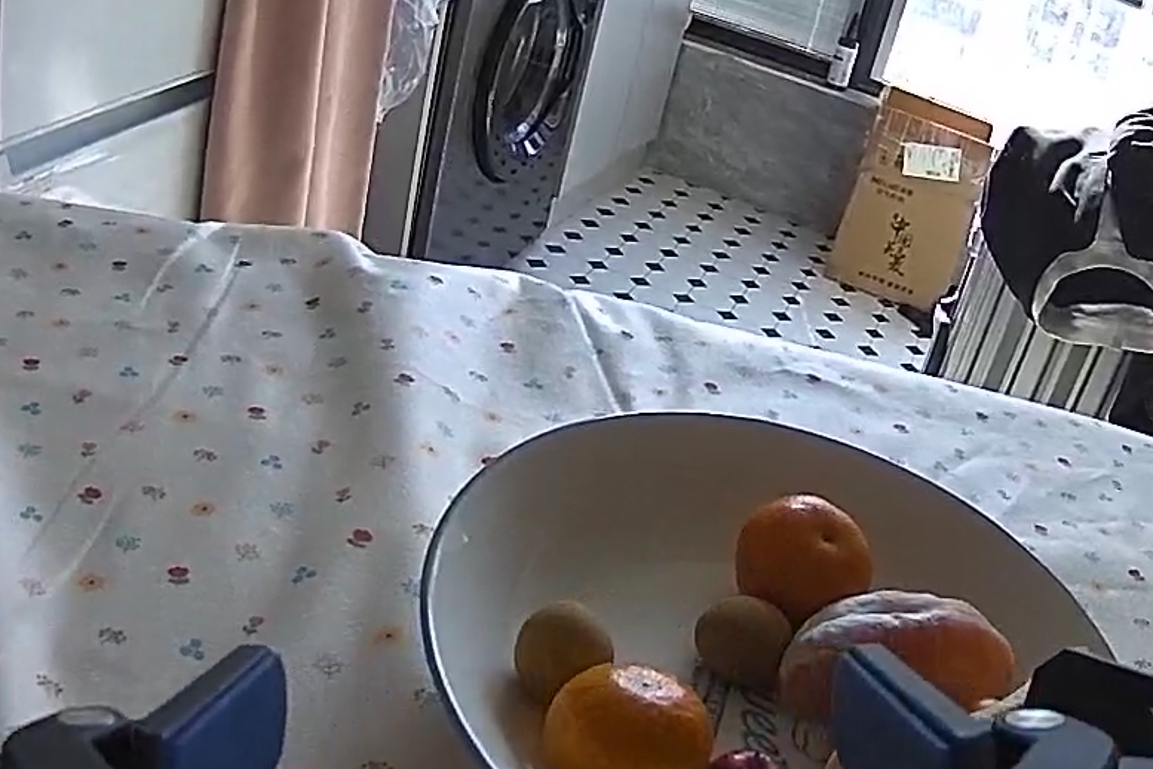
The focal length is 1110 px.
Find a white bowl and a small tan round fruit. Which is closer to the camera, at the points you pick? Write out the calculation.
White bowl: at (621, 512), depth: about 33.6 cm
Small tan round fruit: at (744, 640), depth: about 30.2 cm
Comparison: 30.2 < 33.6
Answer: small tan round fruit
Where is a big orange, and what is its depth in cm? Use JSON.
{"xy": [629, 741], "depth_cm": 24.9}
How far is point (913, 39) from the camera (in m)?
2.639
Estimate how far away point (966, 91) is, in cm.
262.2
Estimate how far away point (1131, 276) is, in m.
1.100
